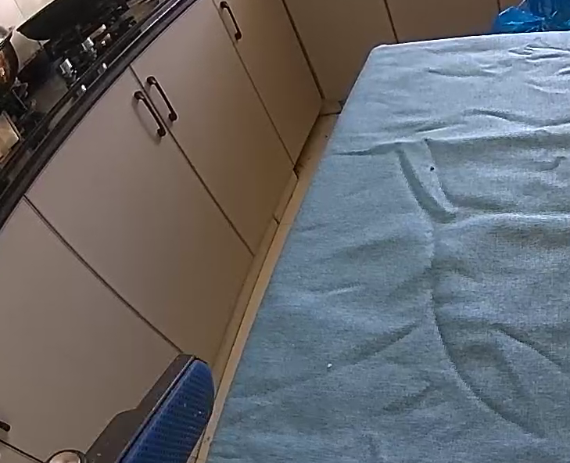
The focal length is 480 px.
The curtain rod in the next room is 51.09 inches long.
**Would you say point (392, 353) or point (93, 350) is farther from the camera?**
Point (93, 350) sits farther back.

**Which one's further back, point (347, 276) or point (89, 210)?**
Point (89, 210) is the more distant one.

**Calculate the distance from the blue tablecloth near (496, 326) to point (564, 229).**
About 3.9 inches.

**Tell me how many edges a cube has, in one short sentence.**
A cube has 12 edges.

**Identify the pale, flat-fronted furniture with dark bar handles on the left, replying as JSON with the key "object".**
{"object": "cabinets"}

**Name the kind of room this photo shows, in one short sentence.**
The photo shows a kitchen.

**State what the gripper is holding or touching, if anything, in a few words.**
Nothing visible

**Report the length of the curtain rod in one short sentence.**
The curtain rod is 51.09 inches long.

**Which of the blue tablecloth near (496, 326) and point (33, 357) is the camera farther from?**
Point (33, 357).

